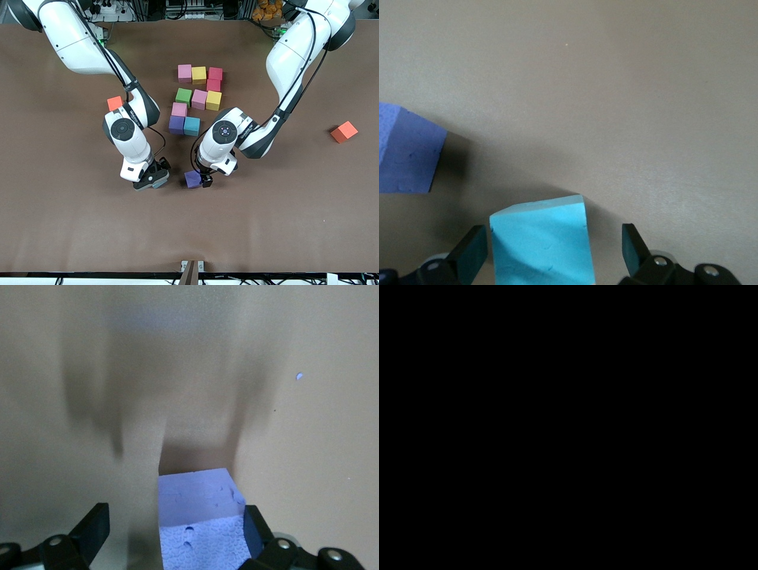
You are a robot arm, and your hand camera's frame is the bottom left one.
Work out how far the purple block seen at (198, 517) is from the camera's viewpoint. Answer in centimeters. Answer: approximately 14.3 cm
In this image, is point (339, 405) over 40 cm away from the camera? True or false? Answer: false
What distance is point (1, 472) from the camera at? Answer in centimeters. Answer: approximately 19.1 cm
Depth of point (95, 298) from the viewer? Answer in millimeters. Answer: approximately 150 mm
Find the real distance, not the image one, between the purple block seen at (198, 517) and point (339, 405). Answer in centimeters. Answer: approximately 14.1 cm
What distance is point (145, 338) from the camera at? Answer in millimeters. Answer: approximately 159 mm
